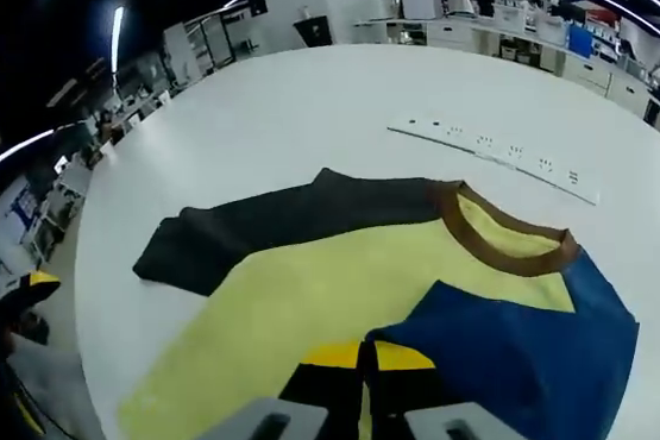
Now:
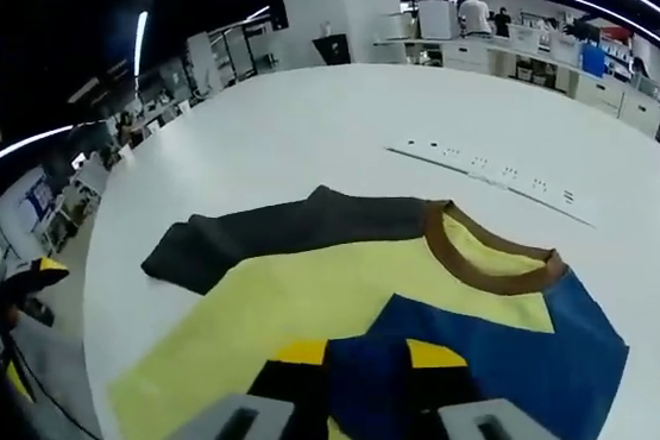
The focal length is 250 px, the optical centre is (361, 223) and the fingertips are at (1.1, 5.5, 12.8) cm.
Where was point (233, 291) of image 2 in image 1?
[241, 290]
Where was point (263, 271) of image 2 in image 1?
[272, 266]
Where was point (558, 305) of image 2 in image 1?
[575, 284]
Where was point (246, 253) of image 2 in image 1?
[251, 247]
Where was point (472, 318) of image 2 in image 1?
[501, 301]
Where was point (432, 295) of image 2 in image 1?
[460, 280]
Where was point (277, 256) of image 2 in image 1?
[286, 248]
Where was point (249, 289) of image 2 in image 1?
[258, 286]
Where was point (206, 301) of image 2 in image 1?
[212, 303]
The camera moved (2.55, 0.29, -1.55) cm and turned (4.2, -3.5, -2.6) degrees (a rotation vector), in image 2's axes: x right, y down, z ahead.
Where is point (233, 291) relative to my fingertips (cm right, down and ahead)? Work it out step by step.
In image 1: (241, 290)
Lens distortion: too large to triangulate
Estimated depth ≈ 19.2 cm
Right of the camera ≈ -11.1 cm
Down from the camera ≈ 6.0 cm
Offset = (right, down, depth) − fingertips = (-11.1, 6.0, 19.2) − (1.1, 5.5, 12.8) = (-12.2, 0.5, 6.4) cm
Would the fingertips close on that exact spot? no
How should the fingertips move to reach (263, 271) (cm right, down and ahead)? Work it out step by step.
In image 1: (272, 266)
Lens distortion: too large to triangulate
Estimated depth ≈ 20.3 cm
Right of the camera ≈ -8.5 cm
Down from the camera ≈ 4.2 cm
Offset = (right, down, depth) − fingertips = (-8.5, 4.2, 20.3) − (1.1, 5.5, 12.8) = (-9.6, -1.3, 7.5) cm
Would the fingertips close on that exact spot? no
